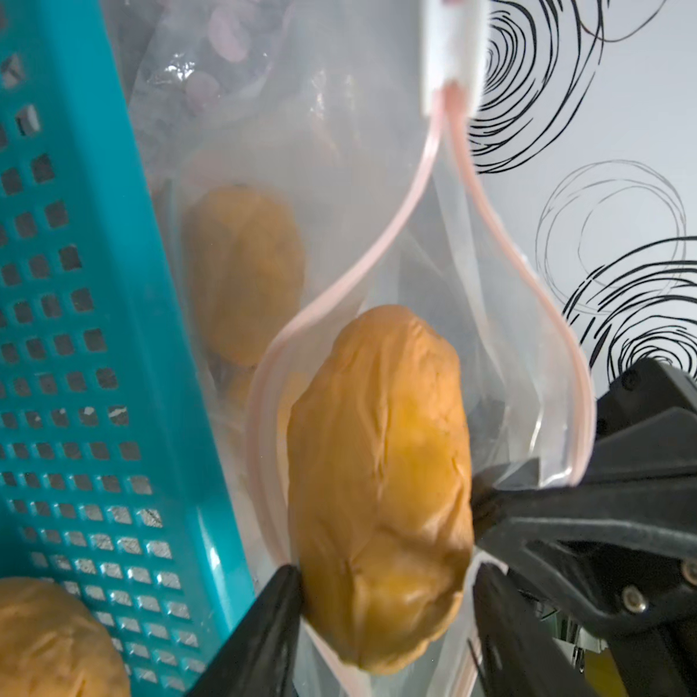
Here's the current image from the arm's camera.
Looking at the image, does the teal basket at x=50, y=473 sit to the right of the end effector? no
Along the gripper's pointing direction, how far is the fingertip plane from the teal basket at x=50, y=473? 0.037 m
